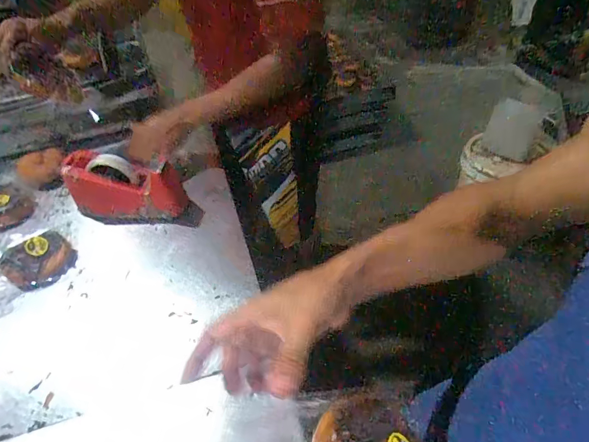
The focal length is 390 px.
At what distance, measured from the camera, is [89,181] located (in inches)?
26.44

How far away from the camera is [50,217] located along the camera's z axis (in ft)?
2.388

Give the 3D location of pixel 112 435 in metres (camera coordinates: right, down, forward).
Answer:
(-0.228, 0.269, 0.485)

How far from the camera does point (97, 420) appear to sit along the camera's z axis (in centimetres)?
49.8

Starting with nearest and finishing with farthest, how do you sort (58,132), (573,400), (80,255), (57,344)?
(573,400), (57,344), (80,255), (58,132)

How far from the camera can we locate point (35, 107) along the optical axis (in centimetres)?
73.8

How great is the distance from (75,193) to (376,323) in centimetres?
57.3

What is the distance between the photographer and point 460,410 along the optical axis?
332 mm

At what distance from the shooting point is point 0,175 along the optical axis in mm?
742

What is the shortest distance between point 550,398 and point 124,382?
49.3 centimetres

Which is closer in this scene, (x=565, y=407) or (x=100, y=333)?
(x=565, y=407)

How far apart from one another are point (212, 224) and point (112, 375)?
289mm

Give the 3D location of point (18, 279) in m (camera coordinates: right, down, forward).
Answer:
(-0.434, 0.091, 0.608)

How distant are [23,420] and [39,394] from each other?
3.3 centimetres

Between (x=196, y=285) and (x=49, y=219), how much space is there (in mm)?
335

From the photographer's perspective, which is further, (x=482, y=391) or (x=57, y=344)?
(x=57, y=344)

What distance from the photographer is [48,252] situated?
0.630 m

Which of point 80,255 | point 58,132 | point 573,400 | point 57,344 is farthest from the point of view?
point 58,132

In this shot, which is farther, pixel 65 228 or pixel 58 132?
pixel 58 132

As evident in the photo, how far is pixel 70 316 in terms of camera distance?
1.958 feet

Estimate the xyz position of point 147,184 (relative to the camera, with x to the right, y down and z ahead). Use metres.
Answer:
(-0.262, -0.064, 0.692)

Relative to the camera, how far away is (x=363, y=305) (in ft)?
1.217

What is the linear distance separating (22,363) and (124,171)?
32.7cm
